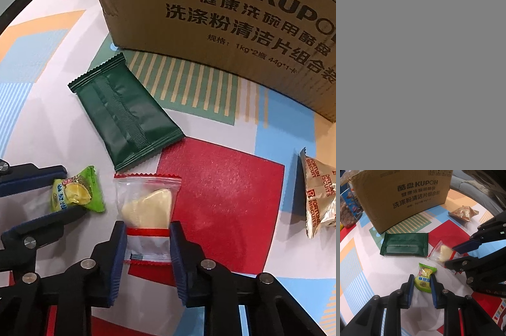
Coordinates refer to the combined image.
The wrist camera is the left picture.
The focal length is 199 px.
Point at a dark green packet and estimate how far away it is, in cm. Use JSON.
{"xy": [125, 113], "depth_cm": 13.8}
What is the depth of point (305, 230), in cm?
11.7
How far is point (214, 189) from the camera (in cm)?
13.1
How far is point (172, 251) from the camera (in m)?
0.10
